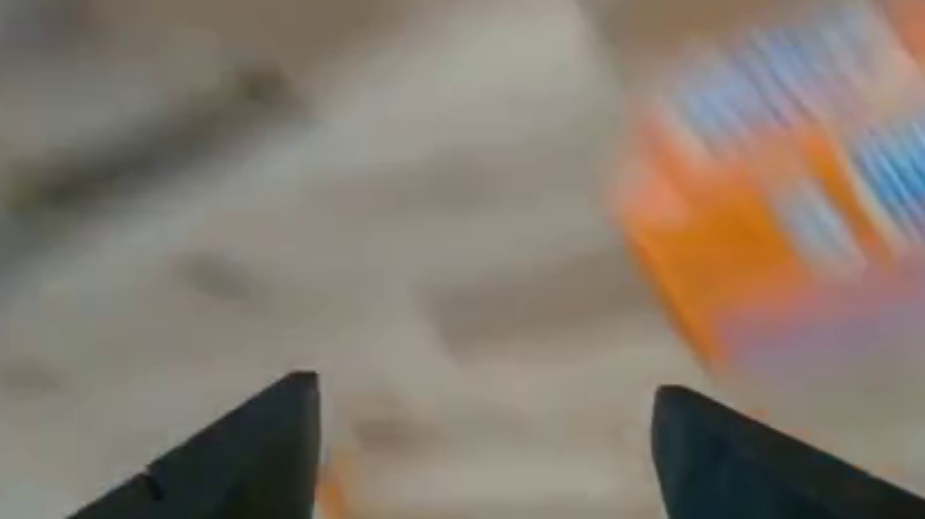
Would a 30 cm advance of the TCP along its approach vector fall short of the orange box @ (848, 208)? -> Nope.
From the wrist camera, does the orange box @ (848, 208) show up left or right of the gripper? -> Right.
